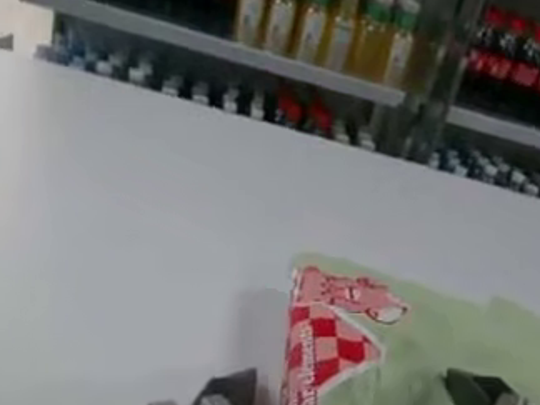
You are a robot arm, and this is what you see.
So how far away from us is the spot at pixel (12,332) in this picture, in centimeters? 23.8 cm
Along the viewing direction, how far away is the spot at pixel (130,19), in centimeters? 126.9 cm
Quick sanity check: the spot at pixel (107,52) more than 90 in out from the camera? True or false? false
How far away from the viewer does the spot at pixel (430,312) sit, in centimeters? 31.1 cm
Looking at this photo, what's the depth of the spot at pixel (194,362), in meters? 0.246 m
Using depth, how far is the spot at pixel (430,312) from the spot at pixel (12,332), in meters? 0.215 m
